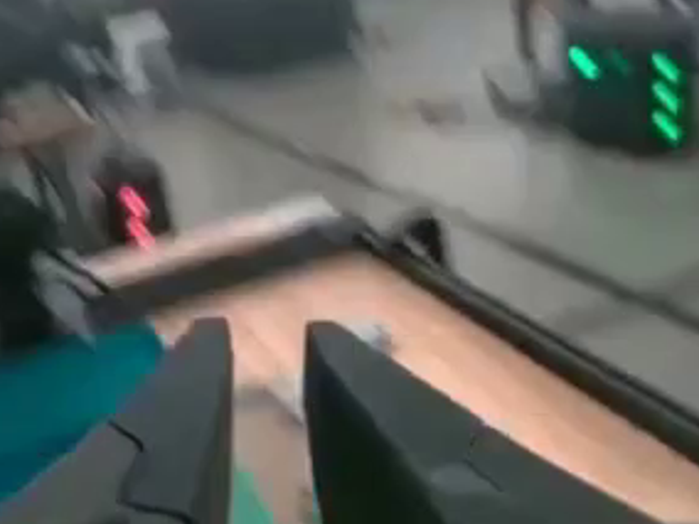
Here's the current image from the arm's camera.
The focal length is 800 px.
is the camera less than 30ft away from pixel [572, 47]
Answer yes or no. yes
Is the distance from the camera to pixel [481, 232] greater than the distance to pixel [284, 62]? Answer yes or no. no
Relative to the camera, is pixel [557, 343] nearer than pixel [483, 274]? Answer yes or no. yes
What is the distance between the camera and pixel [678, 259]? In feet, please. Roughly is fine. 9
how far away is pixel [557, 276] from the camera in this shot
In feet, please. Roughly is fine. 9
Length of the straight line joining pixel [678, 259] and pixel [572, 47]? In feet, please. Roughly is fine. 5
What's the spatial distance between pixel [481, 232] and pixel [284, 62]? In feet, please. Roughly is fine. 9
